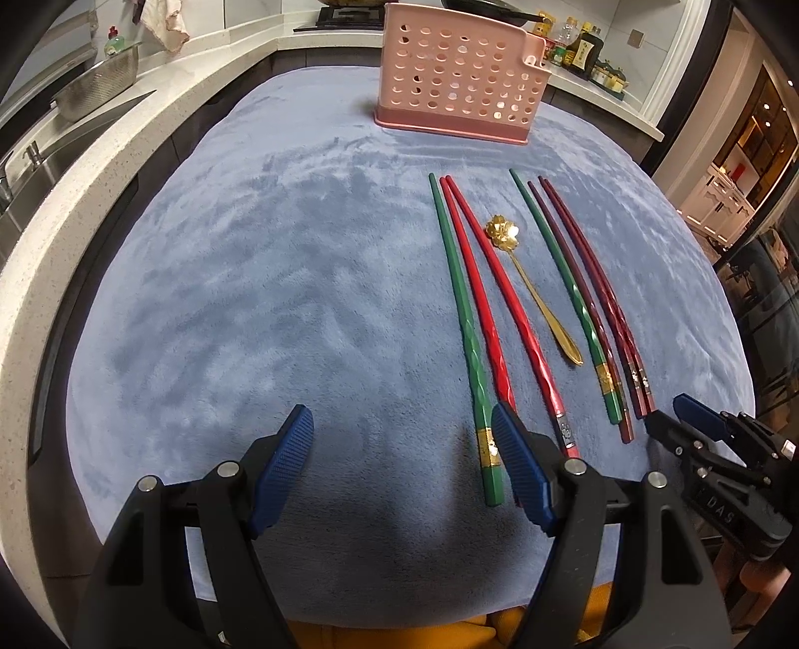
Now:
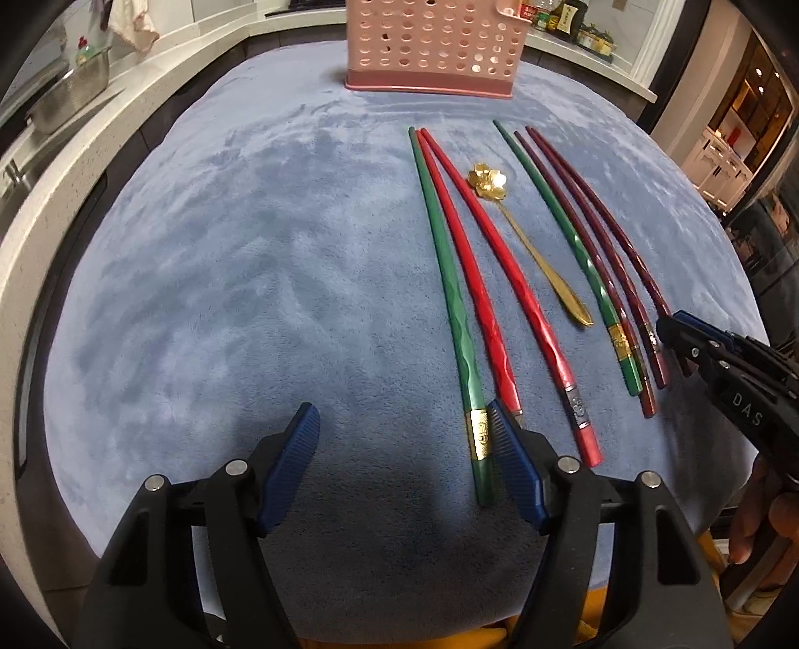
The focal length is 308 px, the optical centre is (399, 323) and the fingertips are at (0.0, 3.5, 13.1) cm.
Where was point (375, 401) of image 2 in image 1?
[403, 417]
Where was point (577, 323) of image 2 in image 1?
[569, 362]
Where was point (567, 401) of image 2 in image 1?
[557, 426]
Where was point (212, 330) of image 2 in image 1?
[259, 348]
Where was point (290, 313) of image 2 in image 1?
[333, 340]
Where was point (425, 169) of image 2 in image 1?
[448, 217]
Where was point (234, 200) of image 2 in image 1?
[278, 229]
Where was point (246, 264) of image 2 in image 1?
[292, 292]
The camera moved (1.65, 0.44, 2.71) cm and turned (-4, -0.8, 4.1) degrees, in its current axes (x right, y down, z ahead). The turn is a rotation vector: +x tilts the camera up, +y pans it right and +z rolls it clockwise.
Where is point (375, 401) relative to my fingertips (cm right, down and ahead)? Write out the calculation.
Same point in image 1: (403, 417)
Lens distortion: small
Without the rotation = (403, 417) rotated by (4, 0.8, -4.1) degrees = (413, 393)
Shift in x = 413 - 375 = 38 px
Pixels from centre = 413 - 399 = 14 px
Depth = (focal length · move right - pixels from centre · move ahead) / shift = (308 · 1.65 - 14 · 2.71) / 38 = (508.2 - 37.94) / 38 = 470.26 / 38 = 12.4 cm
Right of the camera = (x - centre x) · depth / focal length = (375 - 399) · 12.4 / 308 = -1.0 cm
Down from the camera = (y - centre y) · depth / focal length = (401 - 323) · 12.4 / 308 = 3.1 cm
Offset = (right, down, depth) - fingertips = (-1.0, 3.1, 12.4) - (0.0, 3.5, 13.1) = (-1.0, -0.4, -0.7) cm
Is that point where the fingertips would close? yes
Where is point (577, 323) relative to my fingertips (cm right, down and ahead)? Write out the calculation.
Same point in image 1: (569, 362)
Lens distortion: too large to triangulate
Depth ≈ 13.9 cm
Right of the camera ≈ 9.1 cm
Down from the camera ≈ 0.0 cm
Offset = (right, down, depth) - fingertips = (9.1, 0.0, 13.9) - (0.0, 3.5, 13.1) = (9.1, -3.5, 0.8) cm
Is that point where the fingertips would close? no
